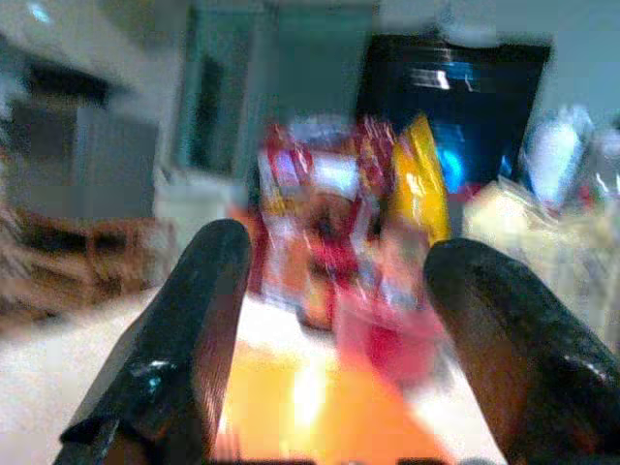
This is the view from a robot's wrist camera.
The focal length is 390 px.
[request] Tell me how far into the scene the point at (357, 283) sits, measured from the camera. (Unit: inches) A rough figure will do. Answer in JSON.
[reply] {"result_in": 18}
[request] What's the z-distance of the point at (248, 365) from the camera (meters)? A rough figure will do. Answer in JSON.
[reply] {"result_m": 0.28}
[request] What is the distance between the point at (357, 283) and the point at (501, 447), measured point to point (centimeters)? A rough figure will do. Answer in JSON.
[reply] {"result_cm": 38}
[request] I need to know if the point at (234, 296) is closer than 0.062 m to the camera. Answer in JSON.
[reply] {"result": false}
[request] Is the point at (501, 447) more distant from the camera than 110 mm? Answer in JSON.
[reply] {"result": false}
